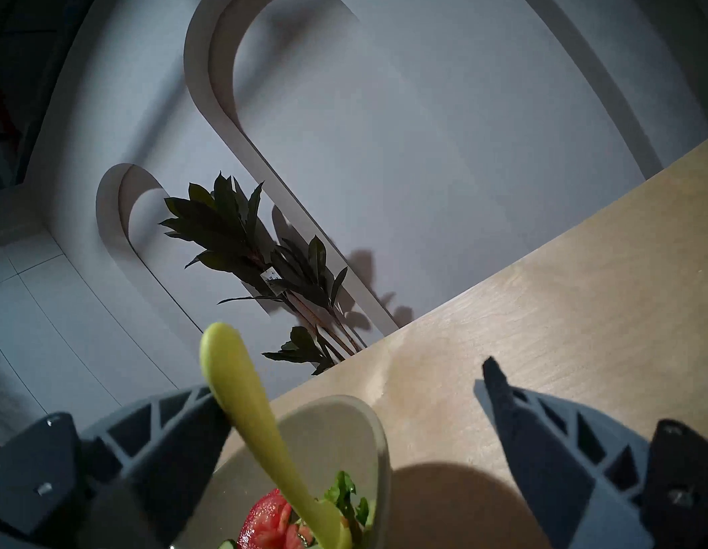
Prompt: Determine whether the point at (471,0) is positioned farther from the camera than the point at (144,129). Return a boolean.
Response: false

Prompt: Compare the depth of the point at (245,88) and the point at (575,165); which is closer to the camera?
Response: The point at (575,165).

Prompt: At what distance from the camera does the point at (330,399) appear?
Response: About 196 millimetres.

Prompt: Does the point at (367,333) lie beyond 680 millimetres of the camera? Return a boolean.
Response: true

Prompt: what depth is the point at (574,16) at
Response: Estimated at 1056 millimetres.

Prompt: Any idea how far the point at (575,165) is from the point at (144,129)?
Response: roughly 2056 millimetres

